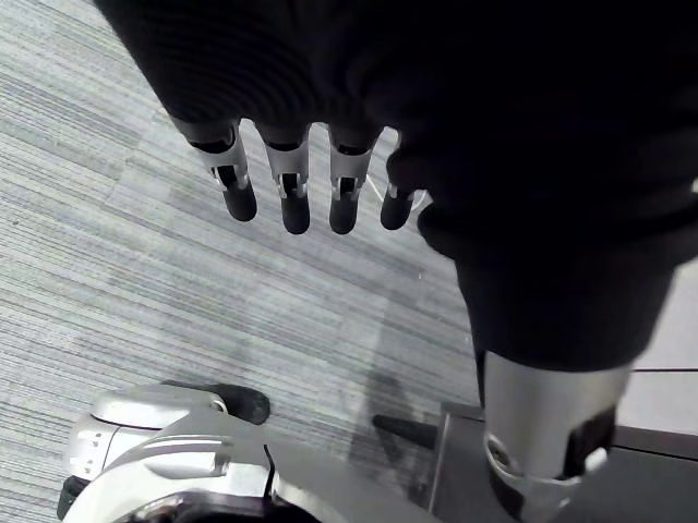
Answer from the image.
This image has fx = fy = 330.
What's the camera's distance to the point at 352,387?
62.9 centimetres

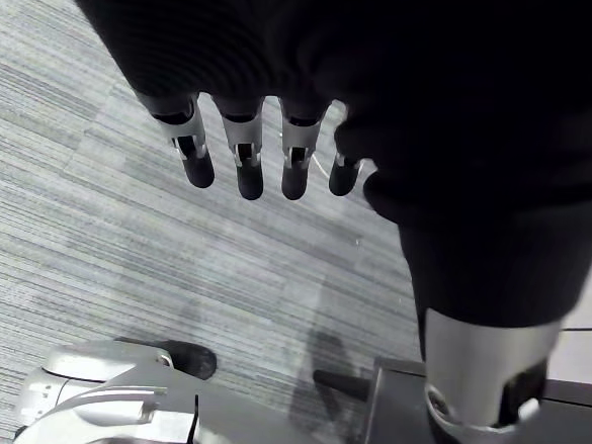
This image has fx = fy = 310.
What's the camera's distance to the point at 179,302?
57.2 centimetres

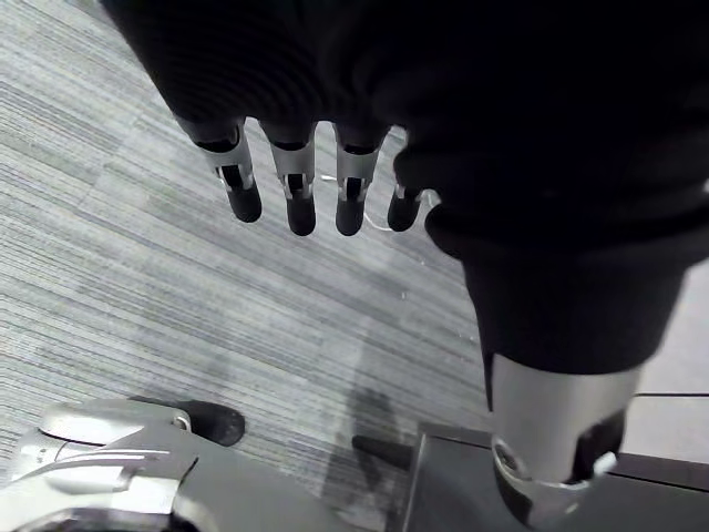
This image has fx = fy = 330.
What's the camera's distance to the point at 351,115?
7.7 centimetres

